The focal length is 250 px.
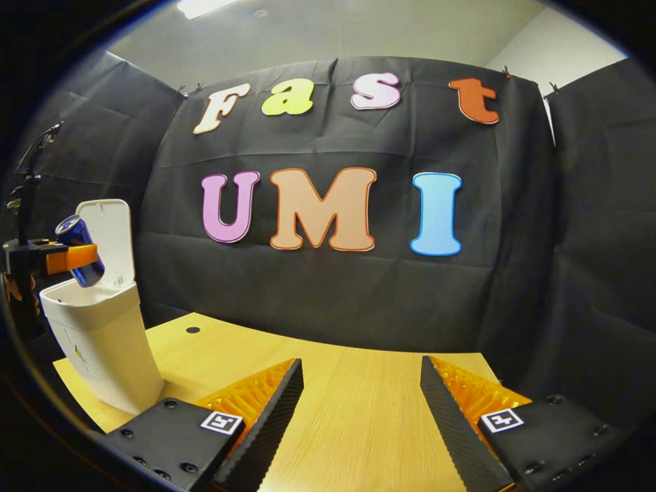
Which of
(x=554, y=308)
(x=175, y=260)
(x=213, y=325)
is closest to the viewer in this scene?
(x=554, y=308)

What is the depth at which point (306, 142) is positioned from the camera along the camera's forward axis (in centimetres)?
85.0

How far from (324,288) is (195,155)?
911mm

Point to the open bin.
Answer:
(101,332)

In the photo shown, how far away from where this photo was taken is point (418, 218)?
2.419ft

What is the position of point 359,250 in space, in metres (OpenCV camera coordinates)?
(0.098, 0.014, 0.782)

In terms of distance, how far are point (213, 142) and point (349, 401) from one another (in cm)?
119.4

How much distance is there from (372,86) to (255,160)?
0.57 meters

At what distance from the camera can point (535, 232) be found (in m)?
0.63

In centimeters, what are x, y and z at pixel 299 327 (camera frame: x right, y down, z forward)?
(-10.3, 32.3, 83.6)

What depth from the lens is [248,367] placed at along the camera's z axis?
56.2cm

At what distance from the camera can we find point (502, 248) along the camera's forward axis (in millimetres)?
662

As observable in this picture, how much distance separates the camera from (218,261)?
924mm

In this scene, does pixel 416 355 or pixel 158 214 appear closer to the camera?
pixel 416 355

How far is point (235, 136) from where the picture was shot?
936 mm

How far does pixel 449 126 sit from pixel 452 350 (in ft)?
2.93

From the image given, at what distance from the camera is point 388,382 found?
1.683 ft

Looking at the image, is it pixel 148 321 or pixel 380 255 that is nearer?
pixel 380 255
